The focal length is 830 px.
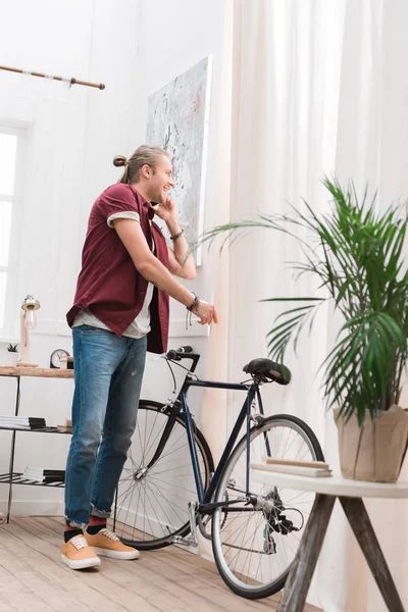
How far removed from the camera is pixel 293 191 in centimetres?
276

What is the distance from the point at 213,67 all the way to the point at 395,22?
1.52 meters

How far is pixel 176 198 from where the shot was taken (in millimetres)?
3824

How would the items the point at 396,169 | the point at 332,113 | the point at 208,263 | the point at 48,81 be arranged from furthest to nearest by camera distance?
1. the point at 48,81
2. the point at 208,263
3. the point at 332,113
4. the point at 396,169

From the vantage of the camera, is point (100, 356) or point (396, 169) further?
point (100, 356)

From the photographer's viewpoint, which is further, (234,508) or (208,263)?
(208,263)

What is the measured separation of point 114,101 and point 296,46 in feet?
6.40

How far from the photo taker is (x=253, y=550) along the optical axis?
2729 millimetres

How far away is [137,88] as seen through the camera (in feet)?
14.9

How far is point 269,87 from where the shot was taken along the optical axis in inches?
116

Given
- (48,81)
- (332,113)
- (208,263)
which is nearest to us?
(332,113)

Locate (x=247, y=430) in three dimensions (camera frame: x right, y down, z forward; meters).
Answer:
(0.15, 0.42, 2.80)

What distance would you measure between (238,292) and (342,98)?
2.82 ft

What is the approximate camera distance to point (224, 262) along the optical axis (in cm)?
328

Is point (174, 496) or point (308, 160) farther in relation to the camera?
point (174, 496)

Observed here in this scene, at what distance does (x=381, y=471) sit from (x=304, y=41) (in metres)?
1.63

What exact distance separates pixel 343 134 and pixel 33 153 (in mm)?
2310

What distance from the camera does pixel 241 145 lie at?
10.1ft

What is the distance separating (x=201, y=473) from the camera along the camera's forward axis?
3.42m

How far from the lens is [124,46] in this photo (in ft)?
15.0

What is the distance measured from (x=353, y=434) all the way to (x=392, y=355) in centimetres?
23

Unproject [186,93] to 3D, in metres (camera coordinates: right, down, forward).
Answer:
(-0.08, -0.99, 3.85)

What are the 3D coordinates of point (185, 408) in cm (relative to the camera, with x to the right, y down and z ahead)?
(-8, 41, 332)
